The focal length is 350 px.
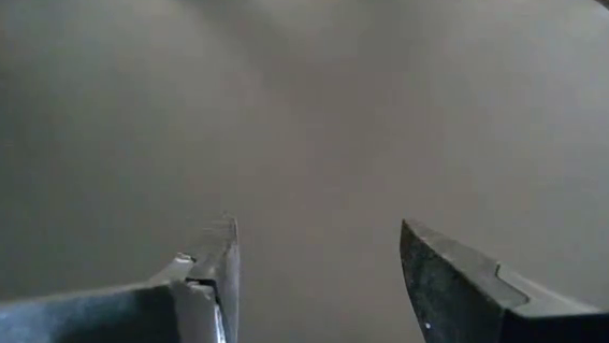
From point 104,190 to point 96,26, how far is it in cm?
21.6

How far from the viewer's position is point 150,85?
341 mm

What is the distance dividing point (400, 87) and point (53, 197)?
0.313 m

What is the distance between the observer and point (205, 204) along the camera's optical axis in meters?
0.274

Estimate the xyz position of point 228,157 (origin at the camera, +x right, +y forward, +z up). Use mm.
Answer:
(-64, 294, 12)

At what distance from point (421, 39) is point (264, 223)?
9.44 inches

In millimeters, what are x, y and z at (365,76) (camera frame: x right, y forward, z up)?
(57, 328, 88)

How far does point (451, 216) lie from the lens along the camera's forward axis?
25.7 centimetres

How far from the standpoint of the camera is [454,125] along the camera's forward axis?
11.67 inches

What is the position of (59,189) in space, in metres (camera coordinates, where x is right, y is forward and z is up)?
(-0.205, 0.289, -0.015)

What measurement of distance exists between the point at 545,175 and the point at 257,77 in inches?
10.19

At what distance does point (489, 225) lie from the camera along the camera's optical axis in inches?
9.93

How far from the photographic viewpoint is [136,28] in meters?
0.383

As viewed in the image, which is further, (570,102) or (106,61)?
(106,61)

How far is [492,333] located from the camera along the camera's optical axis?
0.060 metres

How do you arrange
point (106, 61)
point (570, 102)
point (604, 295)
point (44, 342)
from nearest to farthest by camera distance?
point (44, 342) < point (604, 295) < point (570, 102) < point (106, 61)

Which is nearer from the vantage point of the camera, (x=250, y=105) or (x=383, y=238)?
(x=383, y=238)

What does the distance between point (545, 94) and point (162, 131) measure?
340 mm

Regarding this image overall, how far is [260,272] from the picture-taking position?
24.6 centimetres

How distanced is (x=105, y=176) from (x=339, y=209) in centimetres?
19.8

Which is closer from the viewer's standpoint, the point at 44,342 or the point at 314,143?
the point at 44,342

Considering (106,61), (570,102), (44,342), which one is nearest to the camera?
(44,342)

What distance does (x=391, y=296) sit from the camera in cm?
23.3
